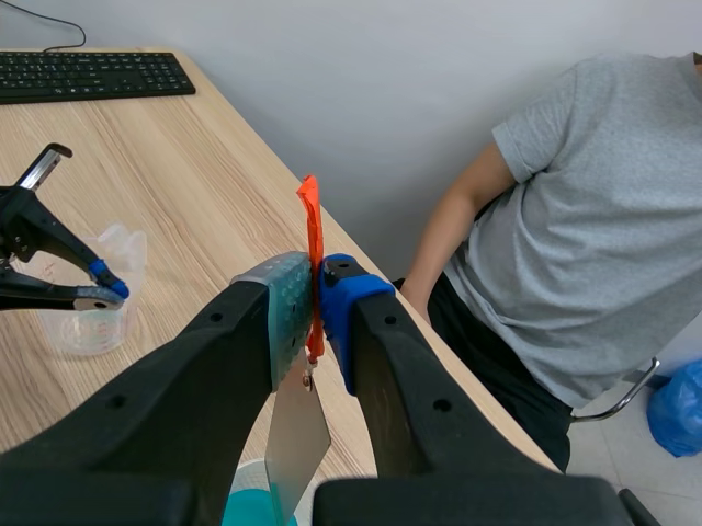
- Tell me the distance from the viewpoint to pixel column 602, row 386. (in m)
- Estimated at 0.793 m.
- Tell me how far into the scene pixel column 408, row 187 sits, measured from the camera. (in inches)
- 41.2 in or so.
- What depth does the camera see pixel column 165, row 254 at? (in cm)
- Approximately 52.5 cm.
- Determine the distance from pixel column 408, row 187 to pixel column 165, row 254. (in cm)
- About 65.6 cm.
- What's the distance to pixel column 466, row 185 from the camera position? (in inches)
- 31.2 in.
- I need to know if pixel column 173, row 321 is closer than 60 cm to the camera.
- yes
